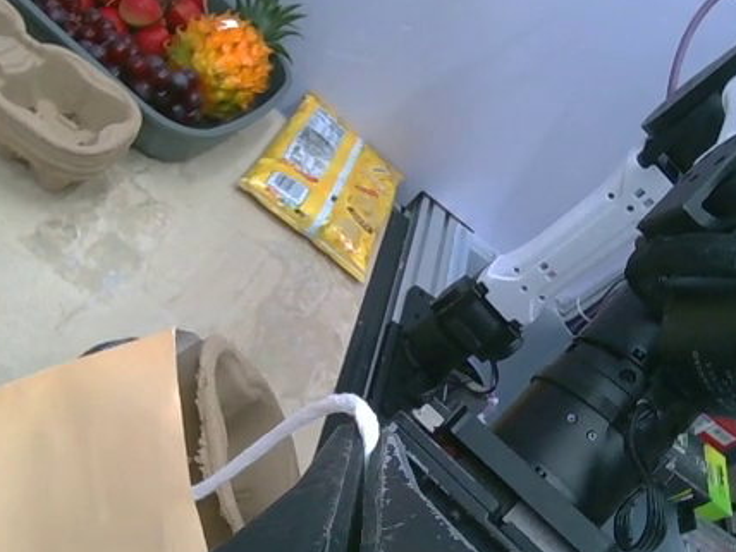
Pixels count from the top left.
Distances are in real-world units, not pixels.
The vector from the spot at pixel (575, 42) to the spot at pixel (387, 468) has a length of 78.7 centimetres.
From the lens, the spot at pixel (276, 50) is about 79.3 centimetres away.
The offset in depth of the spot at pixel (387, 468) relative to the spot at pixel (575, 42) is -68.4 centimetres.
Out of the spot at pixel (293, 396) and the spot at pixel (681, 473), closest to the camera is the spot at pixel (293, 396).
